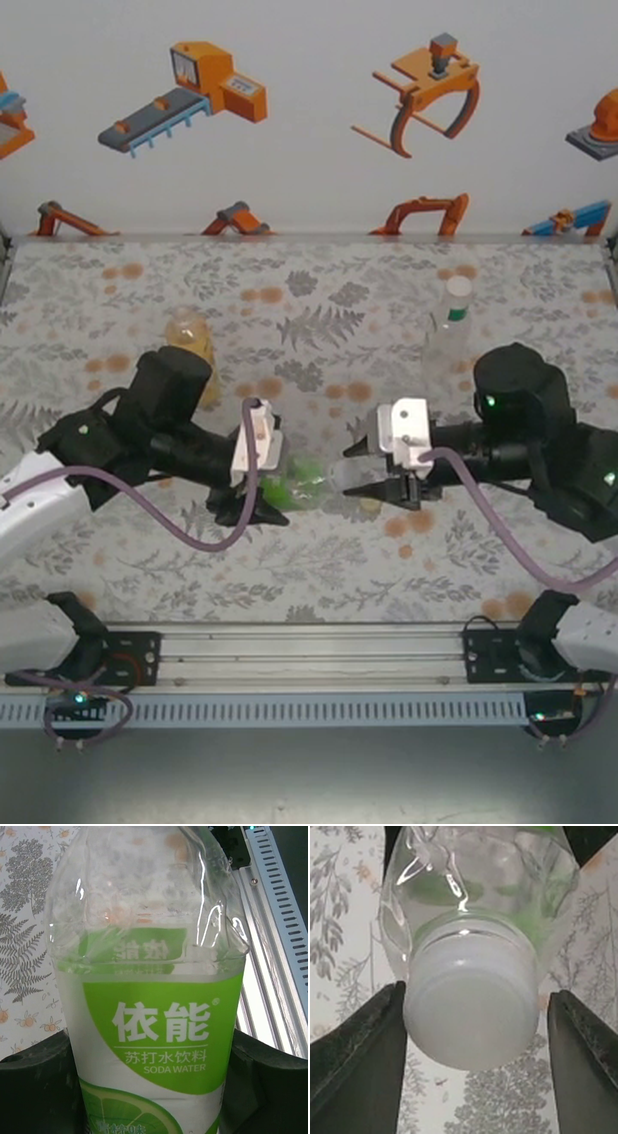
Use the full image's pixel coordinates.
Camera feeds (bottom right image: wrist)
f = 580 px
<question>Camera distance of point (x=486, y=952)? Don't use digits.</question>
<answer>Five inches</answer>
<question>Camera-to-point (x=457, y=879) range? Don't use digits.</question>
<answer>Six inches</answer>
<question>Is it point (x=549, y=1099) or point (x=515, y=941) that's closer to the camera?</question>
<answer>Point (x=515, y=941)</answer>
